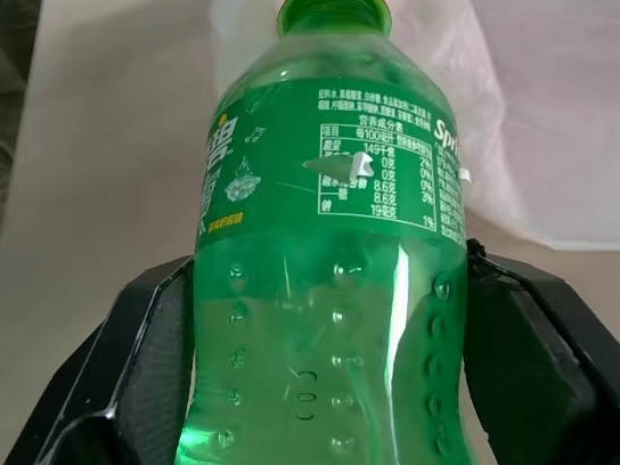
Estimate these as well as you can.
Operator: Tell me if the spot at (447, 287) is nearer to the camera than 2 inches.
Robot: No
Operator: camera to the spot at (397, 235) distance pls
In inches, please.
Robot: Roughly 3.0 inches
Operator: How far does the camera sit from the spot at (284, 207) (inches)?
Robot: Roughly 3.0 inches
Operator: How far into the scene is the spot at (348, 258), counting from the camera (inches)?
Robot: Roughly 2.9 inches
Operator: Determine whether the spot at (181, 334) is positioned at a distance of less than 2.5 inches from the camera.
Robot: No
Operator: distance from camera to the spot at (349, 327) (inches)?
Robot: Roughly 2.9 inches
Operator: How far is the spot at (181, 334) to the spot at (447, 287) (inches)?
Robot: Roughly 1.9 inches
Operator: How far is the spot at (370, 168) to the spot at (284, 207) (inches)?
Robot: Roughly 0.6 inches
